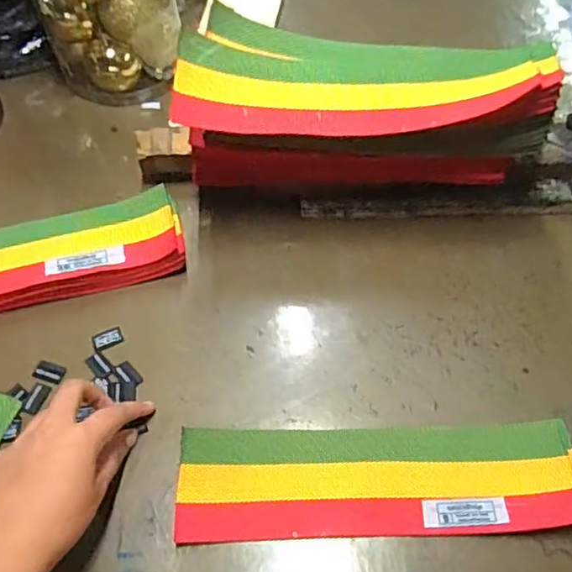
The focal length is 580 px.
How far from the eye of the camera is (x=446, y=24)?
716 mm

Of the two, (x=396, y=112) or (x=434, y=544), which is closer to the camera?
(x=434, y=544)

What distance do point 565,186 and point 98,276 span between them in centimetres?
43.7

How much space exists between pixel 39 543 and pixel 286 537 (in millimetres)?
155

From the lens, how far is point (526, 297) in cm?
50.3

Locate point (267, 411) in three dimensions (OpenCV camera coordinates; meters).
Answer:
(-0.012, 0.100, 0.455)

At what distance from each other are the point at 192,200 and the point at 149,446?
244 mm

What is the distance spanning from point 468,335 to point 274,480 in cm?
20.3

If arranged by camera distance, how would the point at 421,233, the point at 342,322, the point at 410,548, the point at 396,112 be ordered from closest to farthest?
the point at 410,548 → the point at 396,112 → the point at 342,322 → the point at 421,233

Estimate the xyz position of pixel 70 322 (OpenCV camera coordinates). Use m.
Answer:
(-0.178, 0.034, 0.509)

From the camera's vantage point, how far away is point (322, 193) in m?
0.54

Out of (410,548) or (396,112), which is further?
(396,112)

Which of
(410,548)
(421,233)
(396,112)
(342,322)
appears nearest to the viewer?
(410,548)

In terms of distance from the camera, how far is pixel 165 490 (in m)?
0.42

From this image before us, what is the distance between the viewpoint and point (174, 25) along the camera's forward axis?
2.143ft

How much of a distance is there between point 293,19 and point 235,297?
40.0cm

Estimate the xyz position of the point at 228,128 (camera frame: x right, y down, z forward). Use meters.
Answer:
(-0.041, -0.118, 0.465)

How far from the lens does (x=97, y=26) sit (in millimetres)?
625

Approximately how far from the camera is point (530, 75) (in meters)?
0.43

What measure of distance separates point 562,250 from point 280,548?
366 mm

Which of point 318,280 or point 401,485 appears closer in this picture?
point 401,485

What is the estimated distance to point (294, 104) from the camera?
18.10 inches

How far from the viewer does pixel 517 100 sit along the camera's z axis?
431 mm
